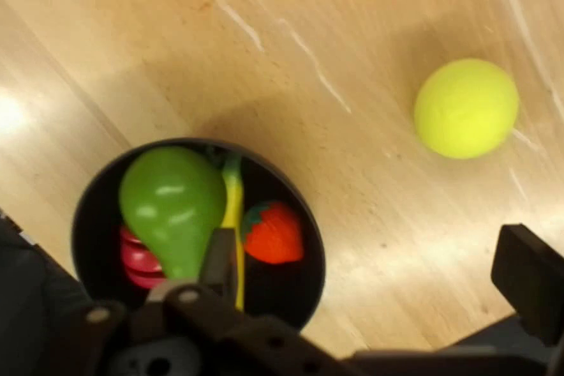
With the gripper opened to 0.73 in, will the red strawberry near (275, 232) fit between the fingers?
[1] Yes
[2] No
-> 2
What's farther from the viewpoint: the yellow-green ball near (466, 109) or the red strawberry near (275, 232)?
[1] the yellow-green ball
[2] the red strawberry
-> 2
